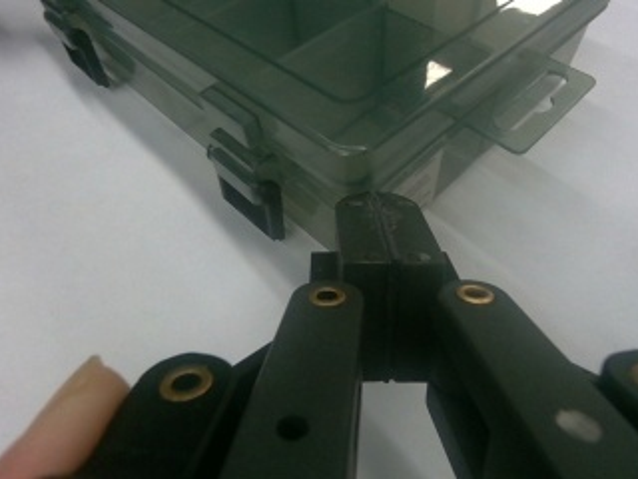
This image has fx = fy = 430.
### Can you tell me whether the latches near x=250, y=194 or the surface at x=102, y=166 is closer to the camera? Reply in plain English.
In the comparison between the latches near x=250, y=194 and the surface at x=102, y=166, the closer to the camera is the latches near x=250, y=194.

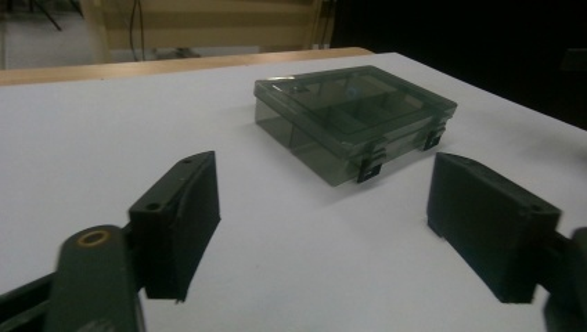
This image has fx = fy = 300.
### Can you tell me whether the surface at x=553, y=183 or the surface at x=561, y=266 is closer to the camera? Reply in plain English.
In the comparison between the surface at x=553, y=183 and the surface at x=561, y=266, the closer to the camera is the surface at x=561, y=266.

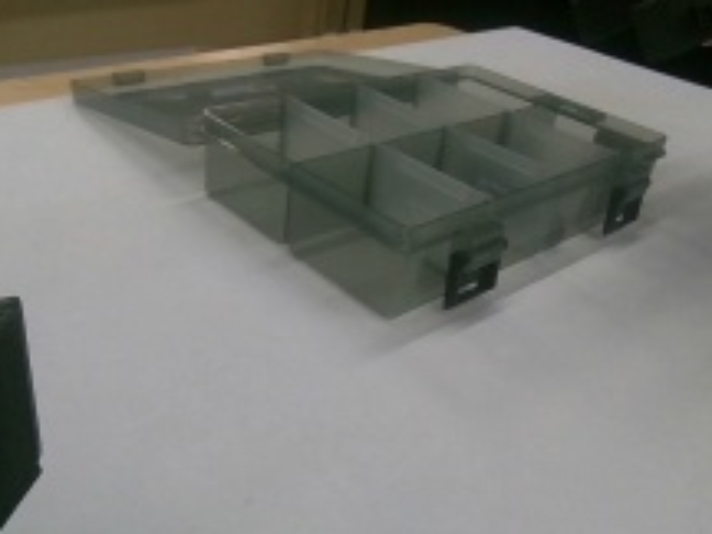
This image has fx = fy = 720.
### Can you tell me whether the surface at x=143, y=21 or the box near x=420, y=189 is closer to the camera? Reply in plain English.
In the comparison between the surface at x=143, y=21 and the box near x=420, y=189, the closer to the camera is the box near x=420, y=189.

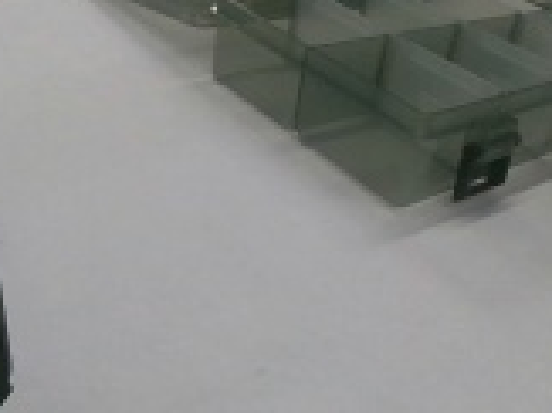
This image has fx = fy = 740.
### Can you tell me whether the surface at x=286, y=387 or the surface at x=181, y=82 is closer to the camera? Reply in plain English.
In the comparison between the surface at x=286, y=387 and the surface at x=181, y=82, the closer to the camera is the surface at x=286, y=387.

